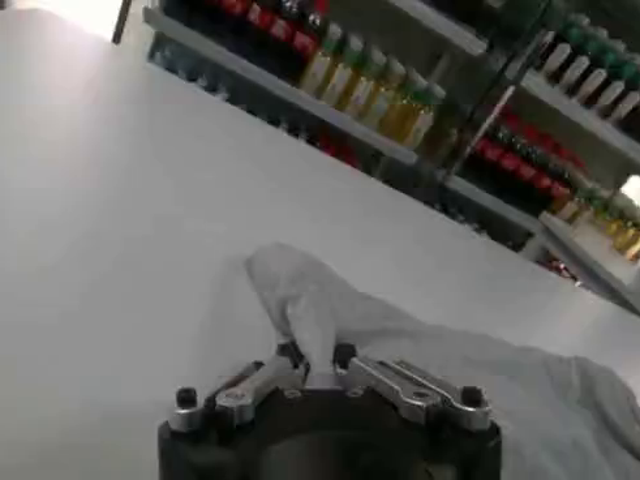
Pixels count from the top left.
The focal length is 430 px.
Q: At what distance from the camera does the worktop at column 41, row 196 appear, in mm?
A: Looks like 221 mm.
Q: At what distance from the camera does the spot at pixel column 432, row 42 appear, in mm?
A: Looks like 1545 mm.
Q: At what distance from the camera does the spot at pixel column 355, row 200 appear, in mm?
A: Looks like 489 mm.
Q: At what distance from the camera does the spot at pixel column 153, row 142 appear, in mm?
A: Looks like 343 mm.
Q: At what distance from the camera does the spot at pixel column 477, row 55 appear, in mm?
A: Looks like 1296 mm.
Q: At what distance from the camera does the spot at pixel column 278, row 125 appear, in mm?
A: Looks like 1404 mm.
